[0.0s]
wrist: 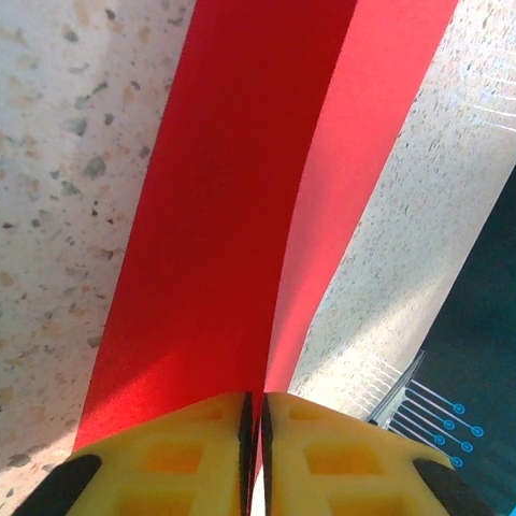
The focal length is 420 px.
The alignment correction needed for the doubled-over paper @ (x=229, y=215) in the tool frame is 0.5 cm left and 4.6 cm up.
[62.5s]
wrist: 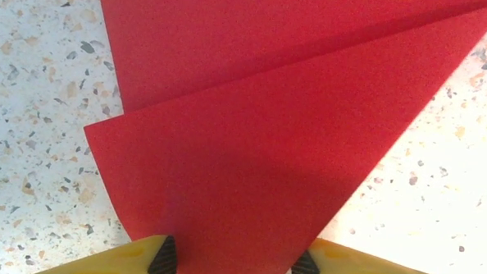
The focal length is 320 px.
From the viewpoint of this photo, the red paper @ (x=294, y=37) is 9.7 cm away.
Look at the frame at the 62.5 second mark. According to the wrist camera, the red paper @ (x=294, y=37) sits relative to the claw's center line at 5.5 cm up.
